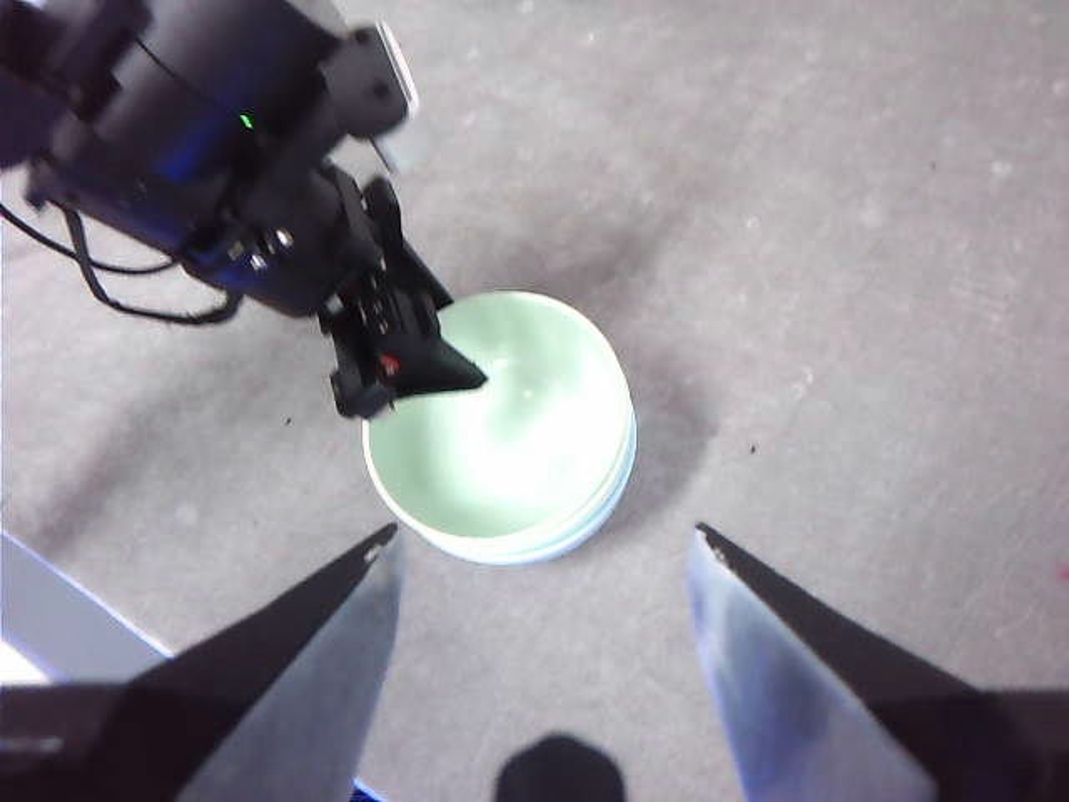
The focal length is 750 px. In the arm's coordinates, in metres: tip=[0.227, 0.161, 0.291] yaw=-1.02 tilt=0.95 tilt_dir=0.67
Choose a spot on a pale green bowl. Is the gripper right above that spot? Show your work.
Pale green bowl: at (498, 463)
Going straight down, the gripper lands at: (636, 763)
Error right in the image ≈ -0.067 m
Error up in the image ≈ 0.148 m
Image right, in the arm's axes = (cos(yaw), sin(yaw)) = (cos(-1.02), sin(-1.02)) = (0.523, -0.852)
Image up, in the arm's axes = (-sin(yaw), cos(yaw)) = (0.852, 0.523)
Move = error right × image right + error up × image up = -0.067 × (0.523, -0.852) + 0.148 × (0.852, 0.523) = (0.091, 0.134) m
Goal = tip + move = (0.227, 0.161) + (0.091, 0.134) = (0.318, 0.295) m
Distance to move = √(0.091² + 0.134²) = 0.162 m
Lined up (within 0.02 m)? 0.162 ≥ 0.02, so no
